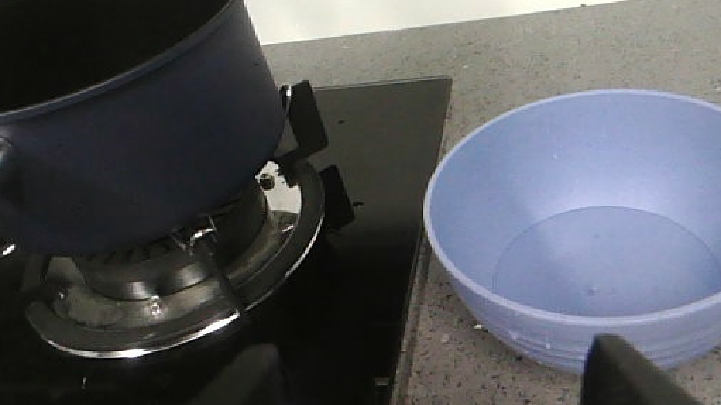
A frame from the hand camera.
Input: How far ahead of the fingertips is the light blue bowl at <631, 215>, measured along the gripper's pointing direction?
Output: The approach-axis offset between the TCP and the light blue bowl at <631, 215> is 24.1 cm.
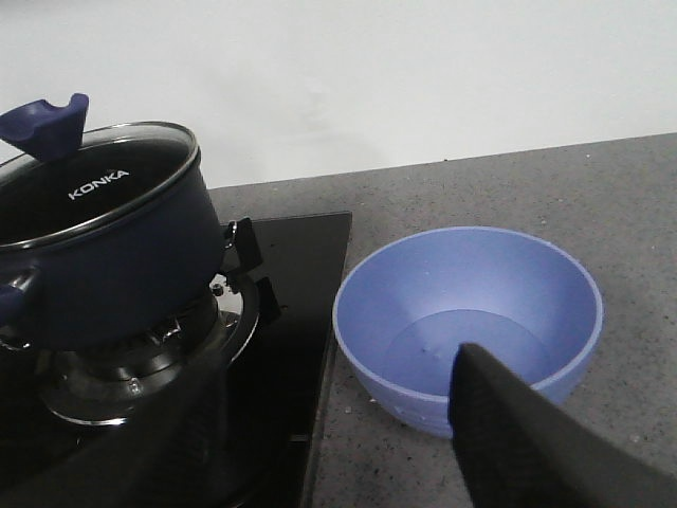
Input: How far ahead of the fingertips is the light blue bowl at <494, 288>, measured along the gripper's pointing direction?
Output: The approach-axis offset between the TCP and the light blue bowl at <494, 288> is 23.8 cm.
